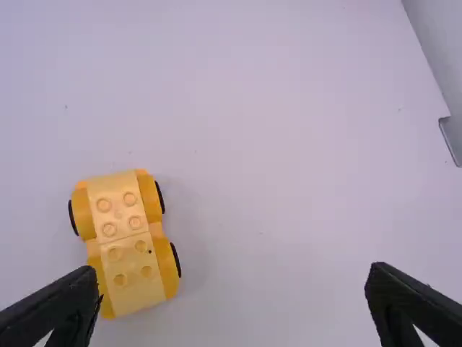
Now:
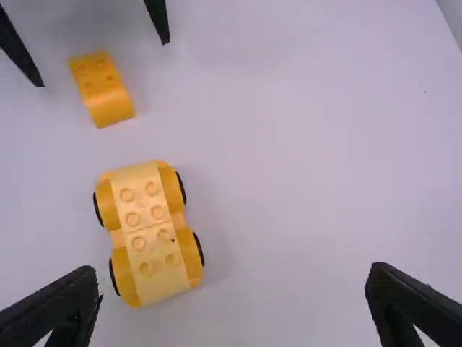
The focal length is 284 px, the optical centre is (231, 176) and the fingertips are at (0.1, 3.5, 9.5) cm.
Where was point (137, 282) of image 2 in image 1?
[111, 294]
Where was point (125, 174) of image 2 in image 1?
[102, 183]
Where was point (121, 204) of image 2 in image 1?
[97, 214]
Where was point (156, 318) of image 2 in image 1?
[130, 330]
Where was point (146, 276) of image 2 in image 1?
[122, 288]
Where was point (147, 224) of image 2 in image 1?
[123, 235]
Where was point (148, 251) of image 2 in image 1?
[124, 263]
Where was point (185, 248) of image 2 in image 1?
[162, 259]
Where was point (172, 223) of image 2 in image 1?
[149, 233]
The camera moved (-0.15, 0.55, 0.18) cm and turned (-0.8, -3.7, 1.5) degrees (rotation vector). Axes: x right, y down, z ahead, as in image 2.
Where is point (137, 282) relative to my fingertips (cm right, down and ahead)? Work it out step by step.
In image 1: (111, 294)
Lens distortion: small
Corrected for the turn = (111, 294) rotated by (0.8, 3.7, -1.5) degrees = (136, 289)
Disparity in y = 289 - 282 = 7 px, too small to triangulate
Estimated depth ≈ 17.4 cm
Right of the camera = (x - centre x) × depth / focal length = (137 - 231) × 17.4 / 284 = -5.8 cm
Down from the camera = (y - centre y) × depth / focal length = (282 - 176) × 17.4 / 284 = 6.5 cm
Offset = (right, down, depth) - fingertips = (-5.8, 6.5, 17.4) - (0.1, 3.5, 9.5) = (-5.9, 3.0, 7.9) cm
Would the fingertips close on that exact spot? no
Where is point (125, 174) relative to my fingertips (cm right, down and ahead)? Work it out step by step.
In image 1: (102, 183)
Lens distortion: small
Corrected for the turn = (102, 183) rotated by (0.8, 3.7, -1.5) degrees = (124, 182)
Disparity in y = 182 - 174 = 8 px, too small to triangulate
Estimated depth ≈ 18.9 cm
Right of the camera = (x - centre x) × depth / focal length = (125 - 231) × 18.9 / 284 = -7.1 cm
Down from the camera = (y - centre y) × depth / focal length = (174 - 176) × 18.9 / 284 = -0.1 cm
Offset = (right, down, depth) - fingertips = (-7.1, -0.1, 18.9) - (0.1, 3.5, 9.5) = (-7.2, -3.6, 9.4) cm
Would the fingertips close on that exact spot? no
